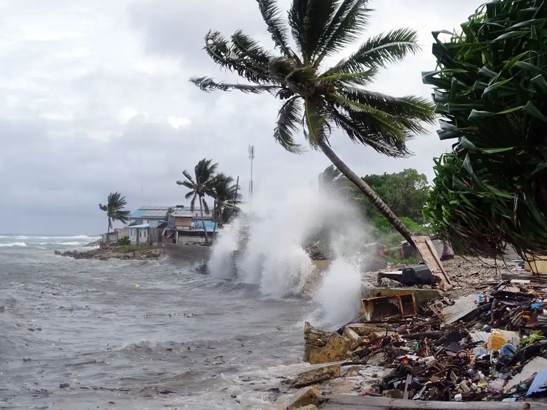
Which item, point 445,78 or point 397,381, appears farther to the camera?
point 397,381

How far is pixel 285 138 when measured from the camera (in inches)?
566

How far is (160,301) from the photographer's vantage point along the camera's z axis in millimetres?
23759

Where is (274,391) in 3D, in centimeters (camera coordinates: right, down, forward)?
(2, 296, 813)

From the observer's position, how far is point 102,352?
476 inches

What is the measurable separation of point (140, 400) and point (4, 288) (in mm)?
23854

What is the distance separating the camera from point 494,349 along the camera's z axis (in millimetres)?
6509

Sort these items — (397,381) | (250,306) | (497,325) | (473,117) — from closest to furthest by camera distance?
(473,117)
(397,381)
(497,325)
(250,306)

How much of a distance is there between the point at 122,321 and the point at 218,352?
20.8 ft

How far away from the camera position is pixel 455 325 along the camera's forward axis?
28.5 ft

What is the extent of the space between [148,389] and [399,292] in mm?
5614

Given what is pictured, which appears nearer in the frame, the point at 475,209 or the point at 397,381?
the point at 475,209

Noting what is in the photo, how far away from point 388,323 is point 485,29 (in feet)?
26.7

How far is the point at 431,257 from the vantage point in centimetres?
1314

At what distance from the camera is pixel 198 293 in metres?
28.5

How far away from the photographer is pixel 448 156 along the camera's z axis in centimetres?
436

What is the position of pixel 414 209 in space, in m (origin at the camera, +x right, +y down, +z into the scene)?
(11.28, 0.34, 41.14)

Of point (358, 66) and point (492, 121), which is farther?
point (358, 66)

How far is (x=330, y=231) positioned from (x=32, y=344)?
24.6 metres

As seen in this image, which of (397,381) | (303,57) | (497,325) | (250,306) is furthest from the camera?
(250,306)

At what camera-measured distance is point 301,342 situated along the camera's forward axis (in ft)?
41.4

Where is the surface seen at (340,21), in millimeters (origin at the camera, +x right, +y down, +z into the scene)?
(1646, -4549, 12679)

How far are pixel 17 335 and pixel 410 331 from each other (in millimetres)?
10616
